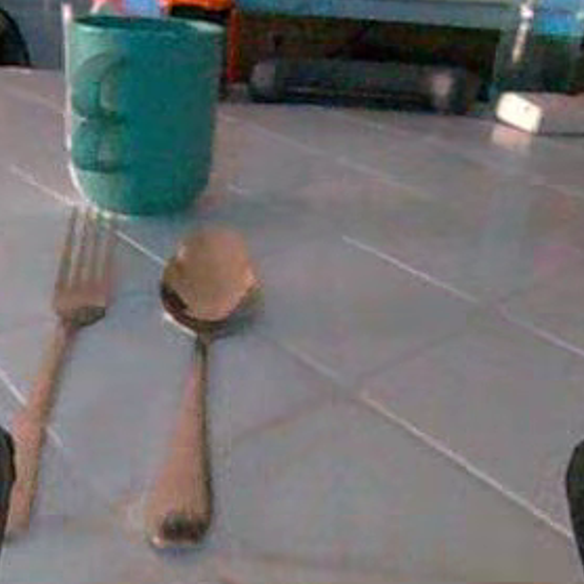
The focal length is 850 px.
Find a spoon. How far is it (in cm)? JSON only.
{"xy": [209, 282], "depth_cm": 34.1}
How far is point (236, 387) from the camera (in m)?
0.294
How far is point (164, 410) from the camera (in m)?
0.278
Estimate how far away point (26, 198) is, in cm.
46.8
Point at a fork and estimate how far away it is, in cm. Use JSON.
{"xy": [82, 286], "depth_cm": 35.3}
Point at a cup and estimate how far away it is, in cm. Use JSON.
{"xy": [143, 76], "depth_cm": 39.9}
